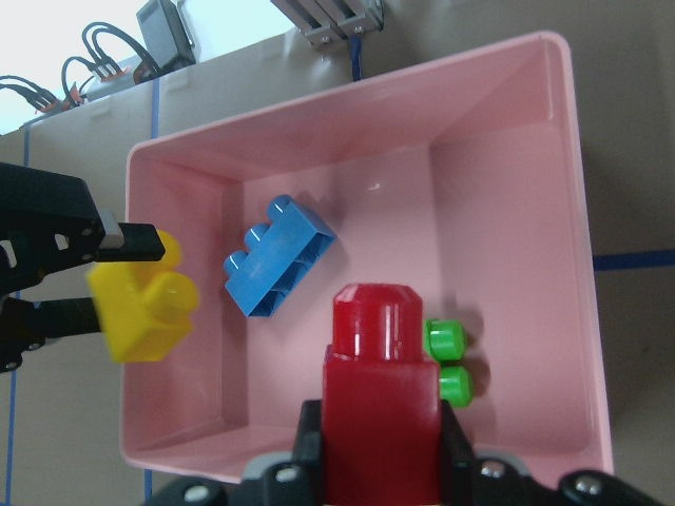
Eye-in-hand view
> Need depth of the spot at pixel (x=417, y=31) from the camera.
15.6 inches.
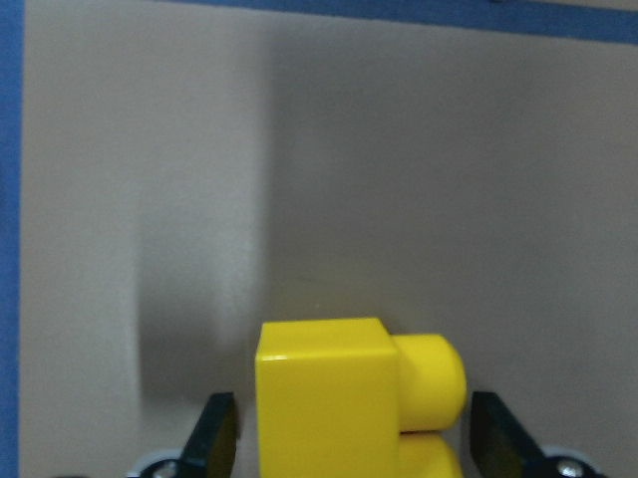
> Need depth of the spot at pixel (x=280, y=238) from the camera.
5.7 inches.
